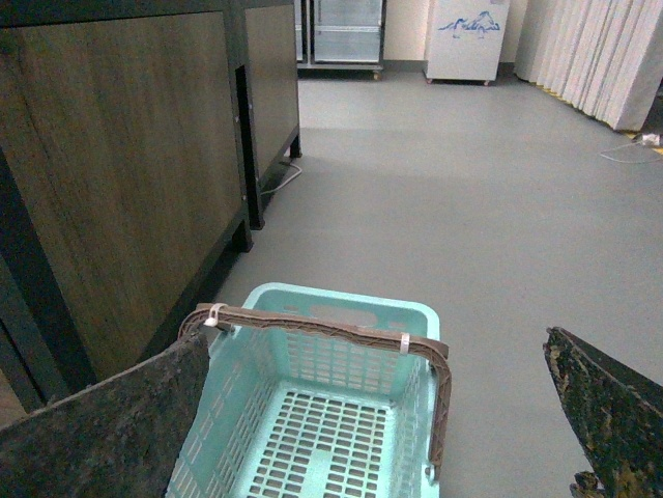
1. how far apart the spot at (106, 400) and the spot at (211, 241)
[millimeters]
Approx. 810 mm
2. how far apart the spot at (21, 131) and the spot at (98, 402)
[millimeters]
Approx. 409 mm
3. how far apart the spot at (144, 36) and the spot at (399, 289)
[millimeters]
Approx. 655 mm
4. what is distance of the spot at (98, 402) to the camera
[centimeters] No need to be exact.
Approx. 7 cm
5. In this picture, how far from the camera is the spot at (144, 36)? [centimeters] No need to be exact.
Approx. 57 cm
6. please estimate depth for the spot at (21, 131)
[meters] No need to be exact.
Approx. 0.37 m
